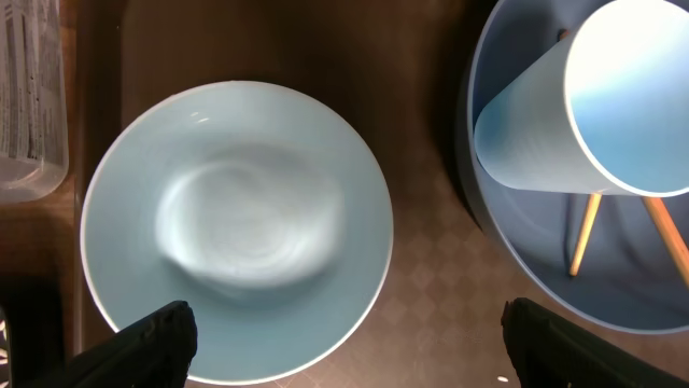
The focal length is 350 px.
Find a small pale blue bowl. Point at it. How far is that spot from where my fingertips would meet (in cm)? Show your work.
Where the fingertips would meet: pixel (343, 318), depth: about 9.5 cm
Small pale blue bowl: pixel (238, 225), depth: about 18.2 cm
Ahead = object depth - fingertip depth = 18.2 - 9.5 = 8.7 cm
Right of the fingertips: about -5.6 cm
Down from the fingertips: about -1.8 cm
Total distance = sqrt(ahead^2 + right^2 + down^2) = sqrt(8.7^2 + (-5.6)^2 + (-1.8)^2) = 10.5 cm
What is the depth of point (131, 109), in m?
0.177
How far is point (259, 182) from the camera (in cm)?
18.5
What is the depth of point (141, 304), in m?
0.146
